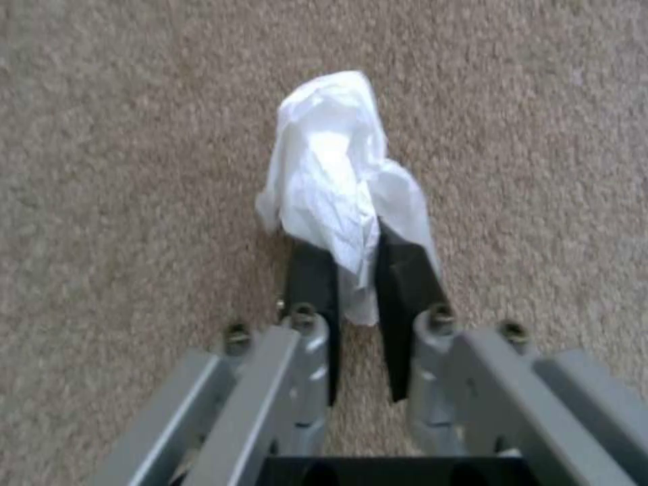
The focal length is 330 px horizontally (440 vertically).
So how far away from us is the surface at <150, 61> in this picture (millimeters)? Roughly 122 millimeters.
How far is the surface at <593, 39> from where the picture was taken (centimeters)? Roughly 16.8 centimeters.
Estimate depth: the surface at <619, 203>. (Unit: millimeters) Roughly 170 millimeters.
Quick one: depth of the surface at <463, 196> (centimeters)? Roughly 15.0 centimeters.
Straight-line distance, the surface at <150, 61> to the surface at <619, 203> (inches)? Roughly 8.9 inches.
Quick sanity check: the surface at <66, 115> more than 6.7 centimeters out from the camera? Yes.
